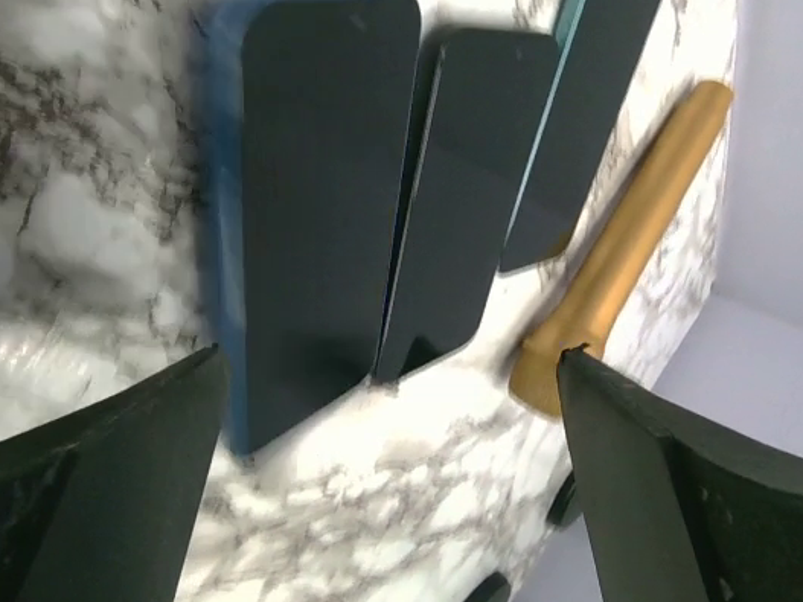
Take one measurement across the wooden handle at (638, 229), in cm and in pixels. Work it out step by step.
True size ≈ 23.1 cm
Edge pixels: (527, 402), (729, 90)
Apparent size = √((729 - 527)² + (402 - 90)²) = 372 px
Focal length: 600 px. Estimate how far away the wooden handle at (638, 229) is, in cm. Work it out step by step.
Distance = focal length · true size / apparent size = 600 · 23.1 / 372 = 37.3 cm
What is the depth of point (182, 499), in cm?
12.2
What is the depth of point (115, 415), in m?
0.099
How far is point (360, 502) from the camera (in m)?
0.304
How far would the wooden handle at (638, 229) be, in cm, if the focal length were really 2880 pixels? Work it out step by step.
Distance = focal length · true size / apparent size = 2880 · 23.1 / 372 = 178.8 cm
